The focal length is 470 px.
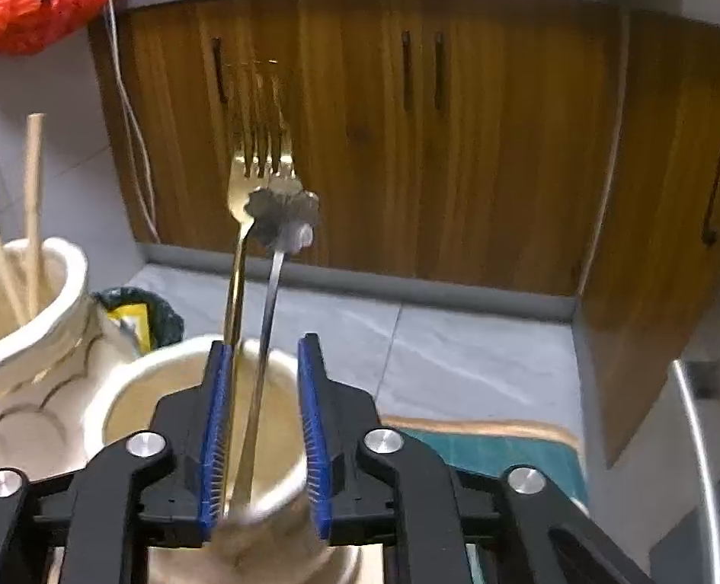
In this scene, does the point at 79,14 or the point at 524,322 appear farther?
the point at 524,322

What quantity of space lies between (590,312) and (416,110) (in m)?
0.575

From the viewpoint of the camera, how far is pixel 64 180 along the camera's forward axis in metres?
0.938

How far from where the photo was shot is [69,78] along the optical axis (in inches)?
34.41

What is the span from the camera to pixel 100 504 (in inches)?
2.32

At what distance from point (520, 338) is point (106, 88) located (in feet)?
3.951

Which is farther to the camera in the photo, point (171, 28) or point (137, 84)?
point (137, 84)

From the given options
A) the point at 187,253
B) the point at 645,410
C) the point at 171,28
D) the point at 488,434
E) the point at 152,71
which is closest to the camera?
the point at 488,434

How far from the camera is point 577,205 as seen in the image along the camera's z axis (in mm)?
921

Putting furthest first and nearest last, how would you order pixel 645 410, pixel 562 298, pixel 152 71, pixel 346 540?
pixel 562 298 → pixel 152 71 → pixel 645 410 → pixel 346 540

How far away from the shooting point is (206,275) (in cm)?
128.9

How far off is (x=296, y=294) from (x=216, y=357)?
1.131 metres

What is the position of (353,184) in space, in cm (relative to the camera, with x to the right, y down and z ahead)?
(-1.2, -23.3, 101.0)

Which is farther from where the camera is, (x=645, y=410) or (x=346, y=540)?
(x=645, y=410)

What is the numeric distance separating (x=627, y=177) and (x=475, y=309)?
1.658 feet

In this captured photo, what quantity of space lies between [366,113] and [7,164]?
0.778m

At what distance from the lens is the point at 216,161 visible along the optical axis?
1045 millimetres

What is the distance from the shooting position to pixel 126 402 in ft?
0.492

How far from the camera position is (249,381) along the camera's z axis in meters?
0.162

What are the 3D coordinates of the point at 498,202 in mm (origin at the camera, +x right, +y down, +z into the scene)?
(300, -182, 960)

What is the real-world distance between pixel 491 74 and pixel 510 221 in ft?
1.034

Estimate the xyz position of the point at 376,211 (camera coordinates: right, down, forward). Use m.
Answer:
(0.037, -0.178, 1.039)

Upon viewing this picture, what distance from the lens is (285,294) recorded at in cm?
123.2
